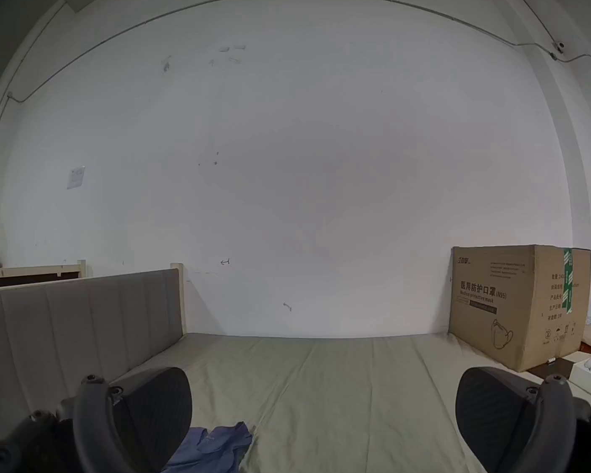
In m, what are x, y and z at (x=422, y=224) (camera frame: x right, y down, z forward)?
(0.694, -0.075, 1.189)

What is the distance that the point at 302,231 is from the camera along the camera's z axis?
1224 mm

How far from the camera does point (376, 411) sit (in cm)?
50.6

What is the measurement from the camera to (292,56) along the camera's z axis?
51.78 inches

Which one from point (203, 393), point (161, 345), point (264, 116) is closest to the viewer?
point (203, 393)

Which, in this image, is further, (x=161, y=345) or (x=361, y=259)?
(x=361, y=259)

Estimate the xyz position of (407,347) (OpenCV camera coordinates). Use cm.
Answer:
(51.6, 51.6, 94.5)

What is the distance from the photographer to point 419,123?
122.6cm

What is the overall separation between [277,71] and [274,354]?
1.603m

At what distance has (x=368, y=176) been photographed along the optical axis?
4.016 ft

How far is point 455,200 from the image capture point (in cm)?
118.1

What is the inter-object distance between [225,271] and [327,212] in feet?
2.036

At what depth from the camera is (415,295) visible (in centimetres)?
116.4

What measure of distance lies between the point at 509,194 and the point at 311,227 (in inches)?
53.36

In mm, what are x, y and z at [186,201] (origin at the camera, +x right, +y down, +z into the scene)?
(-622, -205, 1277)

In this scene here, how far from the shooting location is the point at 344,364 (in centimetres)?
83.3

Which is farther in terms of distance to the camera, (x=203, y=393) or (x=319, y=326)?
(x=319, y=326)

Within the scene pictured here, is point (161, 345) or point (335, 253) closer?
point (161, 345)

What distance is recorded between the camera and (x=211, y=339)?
112.4 cm

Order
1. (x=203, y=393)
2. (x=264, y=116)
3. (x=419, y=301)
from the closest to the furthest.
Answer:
(x=203, y=393), (x=419, y=301), (x=264, y=116)

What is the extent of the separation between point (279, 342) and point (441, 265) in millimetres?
980

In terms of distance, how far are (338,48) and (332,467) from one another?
2.021m

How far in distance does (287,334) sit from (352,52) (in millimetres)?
1823
